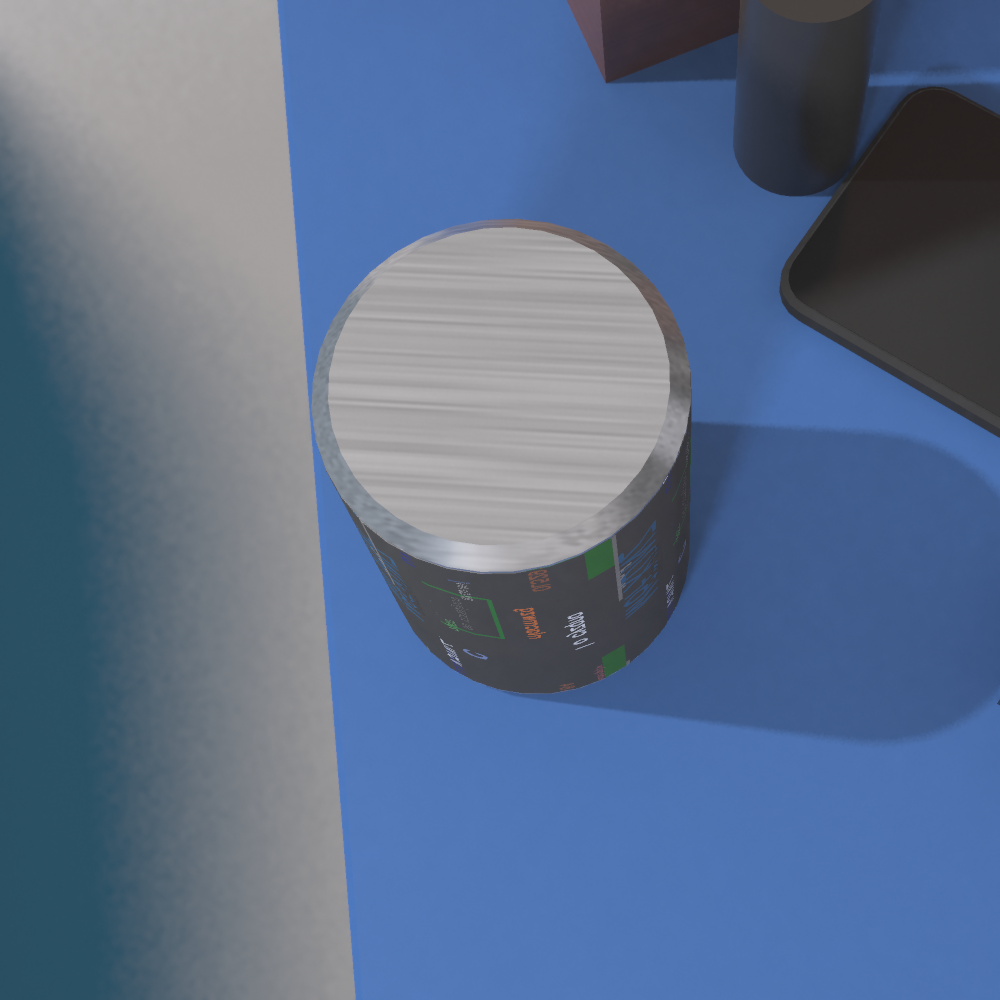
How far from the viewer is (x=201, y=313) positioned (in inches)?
45.66

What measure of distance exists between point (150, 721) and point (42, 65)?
0.464 meters

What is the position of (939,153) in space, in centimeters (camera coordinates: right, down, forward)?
(11.3, -8.9, 46.9)

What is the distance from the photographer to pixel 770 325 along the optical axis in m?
0.467

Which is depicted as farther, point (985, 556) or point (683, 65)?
point (683, 65)

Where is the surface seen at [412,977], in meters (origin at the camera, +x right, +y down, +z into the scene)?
(-0.020, 0.111, 0.422)

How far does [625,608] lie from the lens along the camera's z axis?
1.286ft

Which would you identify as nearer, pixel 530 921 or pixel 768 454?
pixel 530 921

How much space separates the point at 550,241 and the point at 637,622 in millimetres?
96

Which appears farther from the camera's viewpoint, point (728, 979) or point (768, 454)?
point (768, 454)

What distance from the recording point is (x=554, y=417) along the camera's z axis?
34.6 centimetres

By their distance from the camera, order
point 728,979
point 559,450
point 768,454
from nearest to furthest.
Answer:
point 559,450 → point 728,979 → point 768,454

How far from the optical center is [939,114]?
473 millimetres

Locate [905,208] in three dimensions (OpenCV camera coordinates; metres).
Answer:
(0.104, -0.074, 0.465)

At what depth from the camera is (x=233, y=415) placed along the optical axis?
1135 mm

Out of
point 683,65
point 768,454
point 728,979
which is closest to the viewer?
point 728,979

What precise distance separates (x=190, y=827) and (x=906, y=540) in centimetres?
69.2

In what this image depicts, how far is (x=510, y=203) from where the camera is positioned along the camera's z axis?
1.593ft

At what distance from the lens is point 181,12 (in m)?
1.236

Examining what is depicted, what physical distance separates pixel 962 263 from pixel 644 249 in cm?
8.1

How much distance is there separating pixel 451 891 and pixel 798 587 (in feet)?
0.364

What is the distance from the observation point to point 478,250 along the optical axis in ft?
1.178

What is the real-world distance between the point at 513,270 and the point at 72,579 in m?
0.802
